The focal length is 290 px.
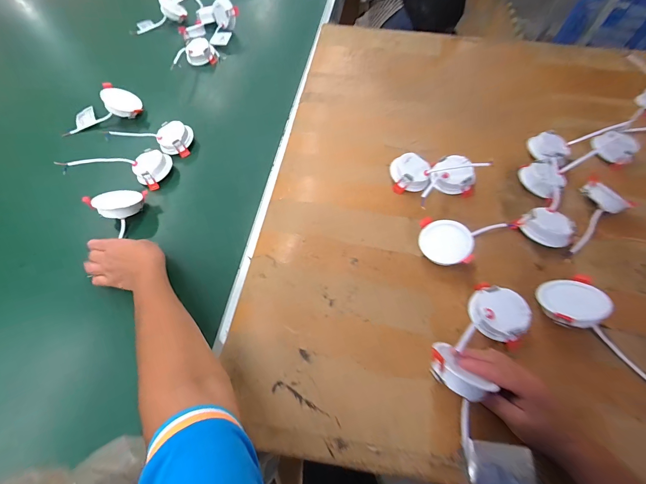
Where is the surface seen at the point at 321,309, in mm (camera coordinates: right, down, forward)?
(-2, 96, 406)

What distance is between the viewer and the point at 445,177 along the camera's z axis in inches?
19.28

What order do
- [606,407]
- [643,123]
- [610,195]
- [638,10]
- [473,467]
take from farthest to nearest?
[638,10], [643,123], [610,195], [606,407], [473,467]

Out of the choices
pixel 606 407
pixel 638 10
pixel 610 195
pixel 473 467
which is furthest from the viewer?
pixel 638 10

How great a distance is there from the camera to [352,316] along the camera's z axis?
40.3cm

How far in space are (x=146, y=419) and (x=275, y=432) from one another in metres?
0.16

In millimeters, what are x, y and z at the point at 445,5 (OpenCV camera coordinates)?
(406, -782, 955)

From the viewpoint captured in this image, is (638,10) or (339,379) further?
(638,10)

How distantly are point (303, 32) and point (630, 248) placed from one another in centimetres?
109.2

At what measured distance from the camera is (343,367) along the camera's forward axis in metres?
0.37

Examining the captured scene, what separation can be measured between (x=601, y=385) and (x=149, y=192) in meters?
0.76

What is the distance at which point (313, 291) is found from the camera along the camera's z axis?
0.42 m

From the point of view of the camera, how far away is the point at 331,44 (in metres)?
0.72

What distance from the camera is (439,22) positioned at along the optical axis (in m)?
0.98

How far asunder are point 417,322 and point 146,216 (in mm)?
489

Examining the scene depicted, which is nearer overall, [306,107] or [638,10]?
[306,107]

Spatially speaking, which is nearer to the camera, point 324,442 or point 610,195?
point 324,442

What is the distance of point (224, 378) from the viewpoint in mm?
284

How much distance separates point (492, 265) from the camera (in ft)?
1.43

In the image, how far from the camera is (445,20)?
996 millimetres

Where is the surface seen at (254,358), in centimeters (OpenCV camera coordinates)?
(-8.8, 15.1, 37.3)

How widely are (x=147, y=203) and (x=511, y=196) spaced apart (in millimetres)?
654

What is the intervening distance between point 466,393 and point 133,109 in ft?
2.56
